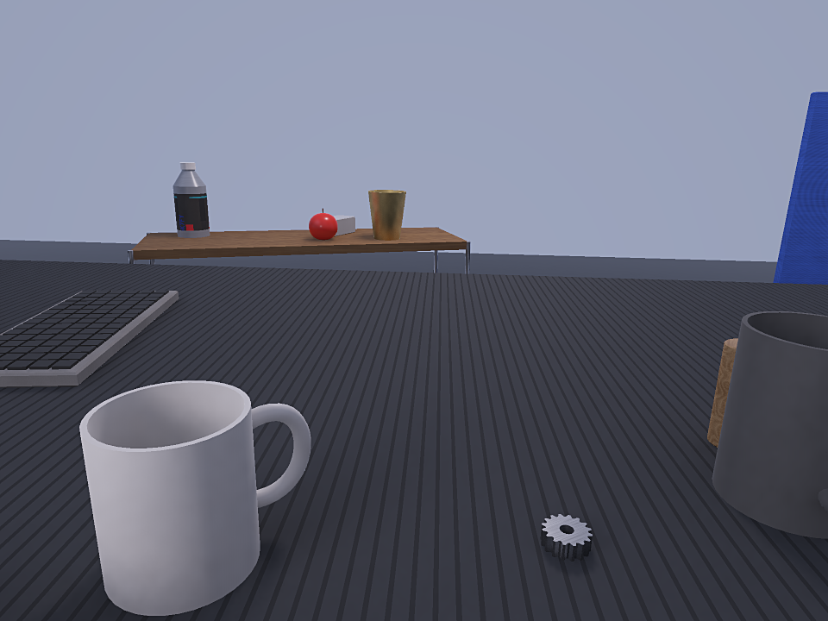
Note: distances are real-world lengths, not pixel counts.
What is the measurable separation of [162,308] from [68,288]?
22.6 centimetres

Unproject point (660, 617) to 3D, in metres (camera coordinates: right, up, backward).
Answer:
(0.119, -0.148, -0.277)

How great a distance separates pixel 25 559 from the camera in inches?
12.08

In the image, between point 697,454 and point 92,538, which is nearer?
point 92,538

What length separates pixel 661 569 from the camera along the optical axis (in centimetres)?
30.9

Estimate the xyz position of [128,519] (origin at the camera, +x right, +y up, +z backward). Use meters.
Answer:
(-0.128, -0.094, -0.258)

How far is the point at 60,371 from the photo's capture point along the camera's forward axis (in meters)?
0.518

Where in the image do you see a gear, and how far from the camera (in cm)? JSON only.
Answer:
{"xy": [566, 537], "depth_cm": 31.7}

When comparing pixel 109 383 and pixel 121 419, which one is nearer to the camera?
pixel 121 419

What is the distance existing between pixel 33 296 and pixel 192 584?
707 millimetres

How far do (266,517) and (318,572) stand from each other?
60 millimetres

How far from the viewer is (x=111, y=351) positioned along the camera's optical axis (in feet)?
1.929

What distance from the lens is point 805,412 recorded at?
32.3cm

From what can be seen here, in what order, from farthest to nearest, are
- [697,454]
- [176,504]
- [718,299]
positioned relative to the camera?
[718,299]
[697,454]
[176,504]

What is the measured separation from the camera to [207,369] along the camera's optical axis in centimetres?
56.5

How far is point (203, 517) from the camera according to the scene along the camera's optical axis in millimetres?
267

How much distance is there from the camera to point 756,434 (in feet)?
1.130
